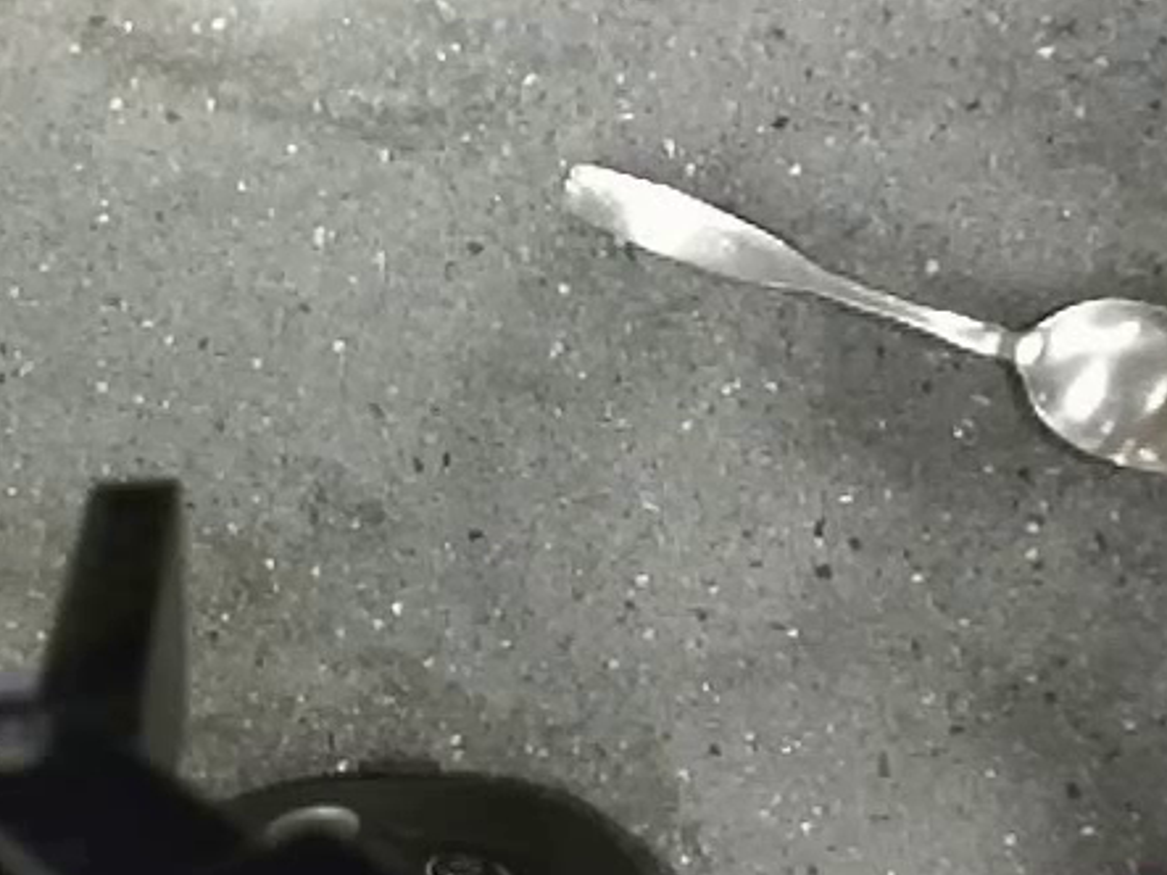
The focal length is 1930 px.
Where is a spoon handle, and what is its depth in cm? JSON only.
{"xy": [675, 225], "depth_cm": 46.9}
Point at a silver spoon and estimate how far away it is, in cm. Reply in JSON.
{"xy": [1144, 391], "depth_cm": 46.1}
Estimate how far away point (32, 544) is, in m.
0.523
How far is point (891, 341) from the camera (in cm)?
47.2
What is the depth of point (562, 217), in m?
0.476
